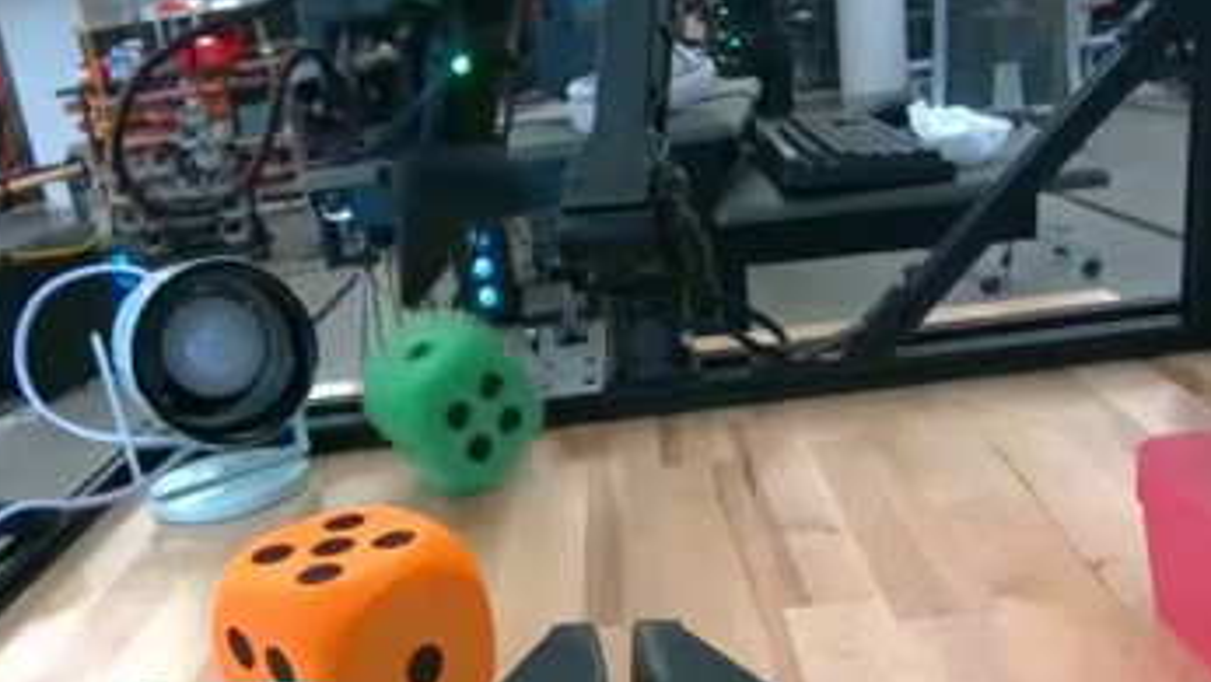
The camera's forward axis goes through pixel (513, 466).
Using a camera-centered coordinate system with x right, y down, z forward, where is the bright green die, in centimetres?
(-3.3, -3.4, 63.0)

